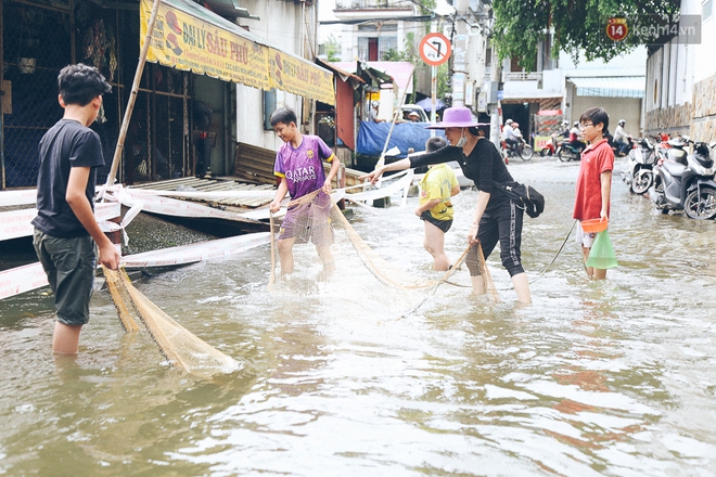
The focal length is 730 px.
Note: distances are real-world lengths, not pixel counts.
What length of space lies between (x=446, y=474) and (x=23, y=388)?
2.26 metres

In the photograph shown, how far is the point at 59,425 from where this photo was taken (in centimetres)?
325

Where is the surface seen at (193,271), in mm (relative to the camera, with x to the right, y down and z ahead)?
(-1663, 335, 7434)

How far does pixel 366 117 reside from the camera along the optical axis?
2611 cm

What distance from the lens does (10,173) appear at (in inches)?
332

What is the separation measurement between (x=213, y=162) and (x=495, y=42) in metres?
11.1

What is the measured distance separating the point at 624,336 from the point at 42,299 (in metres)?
4.48

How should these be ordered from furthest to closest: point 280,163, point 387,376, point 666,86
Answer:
point 666,86 → point 280,163 → point 387,376

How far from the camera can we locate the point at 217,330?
16.6 ft

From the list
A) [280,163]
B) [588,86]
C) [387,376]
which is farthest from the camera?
[588,86]

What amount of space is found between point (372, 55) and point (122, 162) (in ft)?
111

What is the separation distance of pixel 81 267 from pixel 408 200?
12908mm

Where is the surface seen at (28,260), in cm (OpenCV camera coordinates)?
(-316, 21, 706)

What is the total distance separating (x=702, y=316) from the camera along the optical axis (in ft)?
17.8

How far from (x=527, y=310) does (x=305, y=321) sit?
1.72 m

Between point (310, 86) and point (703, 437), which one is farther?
point (310, 86)

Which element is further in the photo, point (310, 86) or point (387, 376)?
point (310, 86)

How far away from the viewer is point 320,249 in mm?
6605

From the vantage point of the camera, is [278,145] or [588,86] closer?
[278,145]

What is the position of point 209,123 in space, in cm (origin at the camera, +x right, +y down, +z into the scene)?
(-263, -205, 1305)

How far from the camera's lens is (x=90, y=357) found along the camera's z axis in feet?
14.1

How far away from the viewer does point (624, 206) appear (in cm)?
1378

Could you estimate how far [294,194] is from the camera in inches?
257
